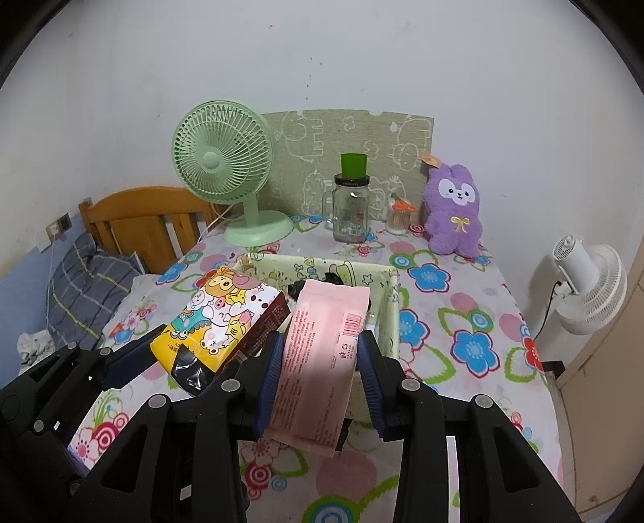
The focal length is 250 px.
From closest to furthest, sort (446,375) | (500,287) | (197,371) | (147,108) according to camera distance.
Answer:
(197,371)
(446,375)
(500,287)
(147,108)

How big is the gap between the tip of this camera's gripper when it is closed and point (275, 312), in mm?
31

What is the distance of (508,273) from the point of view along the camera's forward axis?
623 mm

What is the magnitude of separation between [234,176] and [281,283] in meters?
0.232

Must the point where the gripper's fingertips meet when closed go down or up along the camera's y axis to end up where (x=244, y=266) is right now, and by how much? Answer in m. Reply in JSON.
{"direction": "up", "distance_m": 0.048}

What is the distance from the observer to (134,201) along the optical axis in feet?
2.325

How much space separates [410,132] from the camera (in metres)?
0.483

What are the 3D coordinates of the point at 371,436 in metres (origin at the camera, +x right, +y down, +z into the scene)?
(0.053, 0.165, 0.213)

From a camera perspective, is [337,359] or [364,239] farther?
[364,239]

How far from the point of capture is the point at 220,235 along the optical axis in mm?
590

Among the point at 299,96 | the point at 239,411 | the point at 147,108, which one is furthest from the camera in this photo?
the point at 147,108

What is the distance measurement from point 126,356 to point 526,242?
2.829 ft

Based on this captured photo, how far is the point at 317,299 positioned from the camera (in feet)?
0.443

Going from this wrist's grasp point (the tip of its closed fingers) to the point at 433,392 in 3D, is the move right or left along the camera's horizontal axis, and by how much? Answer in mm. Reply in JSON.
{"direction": "right", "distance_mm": 38}

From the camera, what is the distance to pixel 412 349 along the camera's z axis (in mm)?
301

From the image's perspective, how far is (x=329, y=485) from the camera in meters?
0.172

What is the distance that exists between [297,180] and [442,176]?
36.2 cm

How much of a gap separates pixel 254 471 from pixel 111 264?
1001mm

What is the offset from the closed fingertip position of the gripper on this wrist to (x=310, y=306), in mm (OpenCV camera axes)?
(-6, -20, 3)

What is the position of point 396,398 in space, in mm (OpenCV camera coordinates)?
(25, 41, 73)

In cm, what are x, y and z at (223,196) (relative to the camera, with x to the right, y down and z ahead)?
(-19.2, -15.7, 44.9)

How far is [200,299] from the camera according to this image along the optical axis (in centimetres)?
12.8

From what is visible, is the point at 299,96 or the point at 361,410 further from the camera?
the point at 299,96

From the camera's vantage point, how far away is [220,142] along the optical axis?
0.361 metres

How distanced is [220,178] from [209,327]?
0.375 meters

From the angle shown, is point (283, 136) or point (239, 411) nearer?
point (239, 411)

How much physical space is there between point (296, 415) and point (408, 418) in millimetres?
60
